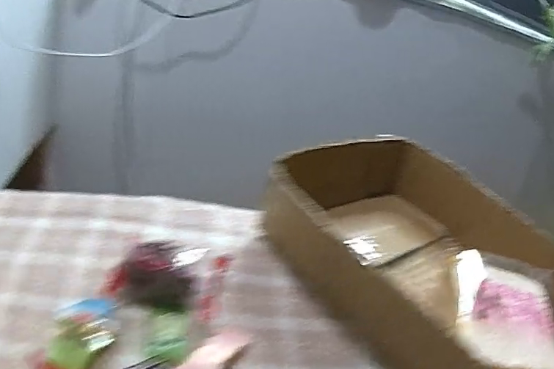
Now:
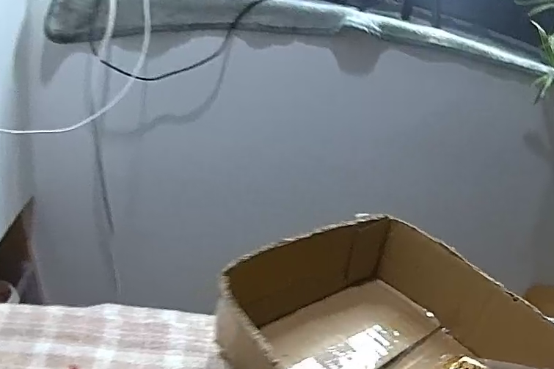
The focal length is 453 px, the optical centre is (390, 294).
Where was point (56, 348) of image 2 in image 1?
[109, 225]
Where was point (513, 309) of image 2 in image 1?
[510, 219]
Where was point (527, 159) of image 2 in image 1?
[522, 119]
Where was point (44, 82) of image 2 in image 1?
[79, 13]
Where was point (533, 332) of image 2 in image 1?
[526, 237]
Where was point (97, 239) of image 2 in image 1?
[114, 166]
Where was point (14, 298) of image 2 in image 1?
hidden
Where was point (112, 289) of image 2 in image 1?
hidden
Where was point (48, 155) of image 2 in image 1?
[75, 86]
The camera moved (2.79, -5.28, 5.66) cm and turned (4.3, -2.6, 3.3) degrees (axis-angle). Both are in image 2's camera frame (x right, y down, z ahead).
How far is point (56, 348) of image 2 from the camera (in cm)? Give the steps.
In image 1: (109, 225)
Lens distortion: too large to triangulate
Depth by eye ≈ 23.9 cm
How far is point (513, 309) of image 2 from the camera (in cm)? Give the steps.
In image 1: (510, 219)
Lens distortion: small
With the camera's turn undone = (510, 219) rotated by (-4.3, 2.6, -3.3) degrees = (527, 245)
Parallax in y = 245 - 309 = -64 px
Pixels from centre = 245 - 294 = -49 px
Depth = (focal length × move down - pixels from centre × move ahead) / parallax = (453 × (-5.28) - (-49) × 5.66) / (-64) = (-2391.84 - (-277.34)) / (-64) = -2114.5 / (-64) = 33.0 cm
